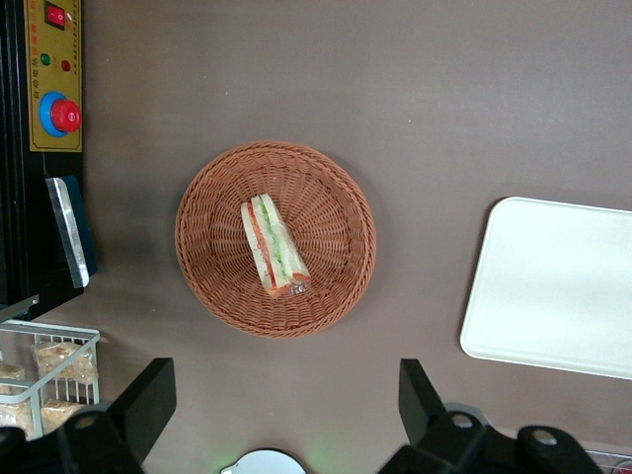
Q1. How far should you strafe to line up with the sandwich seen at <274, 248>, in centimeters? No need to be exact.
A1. About 5 cm left, I think.

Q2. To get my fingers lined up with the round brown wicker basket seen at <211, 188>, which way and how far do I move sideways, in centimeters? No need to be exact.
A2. 14 cm left, more or less.

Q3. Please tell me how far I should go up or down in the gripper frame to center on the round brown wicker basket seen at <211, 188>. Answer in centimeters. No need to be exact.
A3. Go 6 cm up.

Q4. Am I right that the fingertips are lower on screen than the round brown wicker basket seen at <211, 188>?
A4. Yes.

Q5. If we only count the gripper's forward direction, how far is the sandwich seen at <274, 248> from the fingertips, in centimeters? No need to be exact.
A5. Roughly 35 cm ahead of the tips.

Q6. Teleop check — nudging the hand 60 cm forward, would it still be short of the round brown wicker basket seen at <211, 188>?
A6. No

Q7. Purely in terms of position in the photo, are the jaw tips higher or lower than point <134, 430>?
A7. In the photo, the jaw tips appear higher than point <134, 430>.

